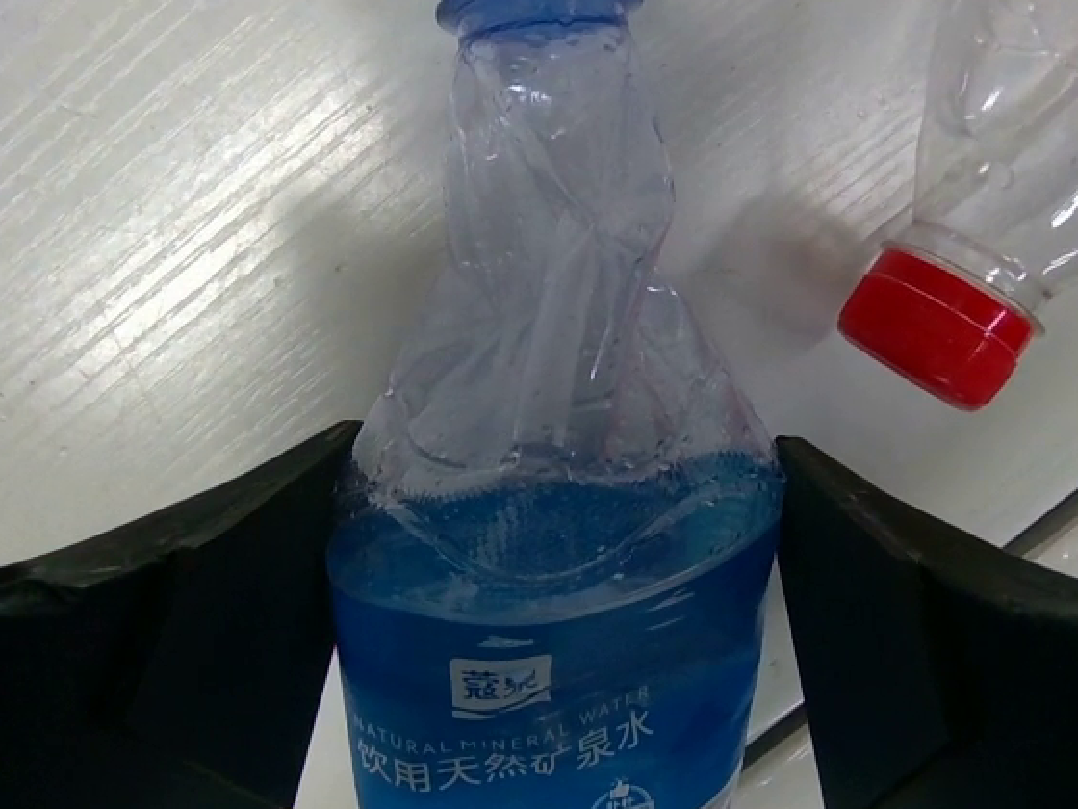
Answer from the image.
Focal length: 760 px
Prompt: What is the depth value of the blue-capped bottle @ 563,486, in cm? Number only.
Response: 10.5

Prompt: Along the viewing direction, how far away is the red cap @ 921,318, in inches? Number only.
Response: 5.3

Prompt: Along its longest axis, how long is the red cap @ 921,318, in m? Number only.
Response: 0.031

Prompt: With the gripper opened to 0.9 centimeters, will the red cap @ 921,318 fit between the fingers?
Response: no

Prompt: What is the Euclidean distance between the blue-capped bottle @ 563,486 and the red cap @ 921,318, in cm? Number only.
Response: 7.3

